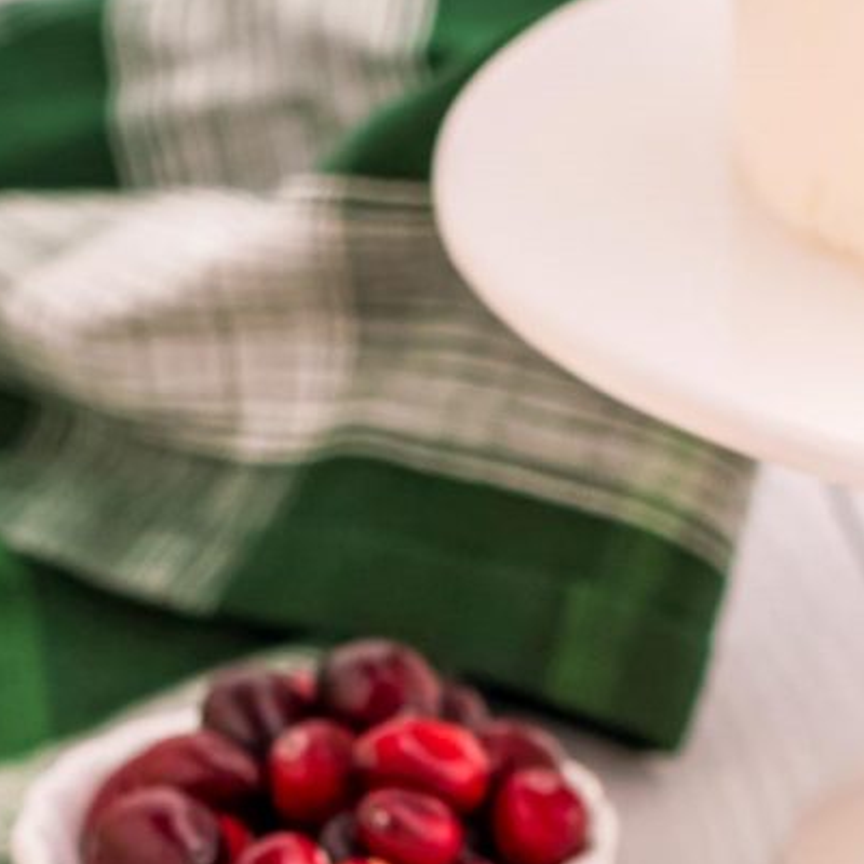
max dimension of the fresh cranberry located at (184,772) - 2.2cm
depth of the fresh cranberry located at (184,772) - 64.4cm
